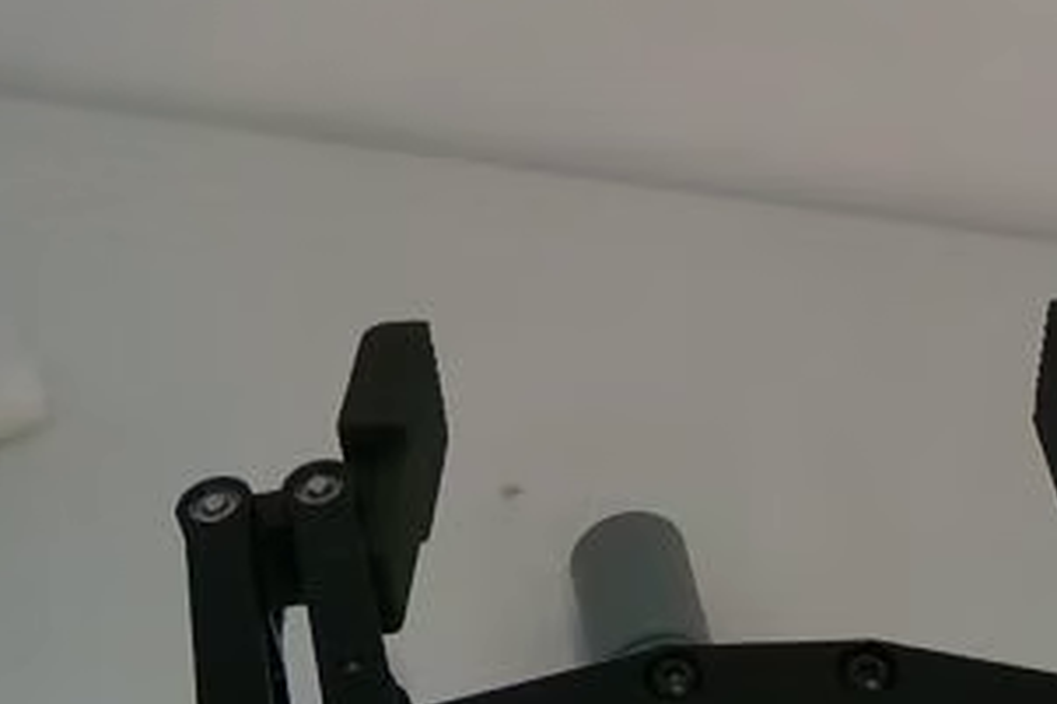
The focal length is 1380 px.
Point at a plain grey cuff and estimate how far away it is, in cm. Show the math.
Pixel: (635, 586)
Opposite edges: (574, 595), (690, 571)
Size in the image = sqrt((690 - 574)^2 + (595 - 571)^2) = 118 px
Real size ≈ 2.5 cm
Depth = focal length * real size / size in the image = 1380 * 2.5 / 118 = 29.2 cm
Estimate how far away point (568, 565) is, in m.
0.327
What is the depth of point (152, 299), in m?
0.415
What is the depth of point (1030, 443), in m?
0.370
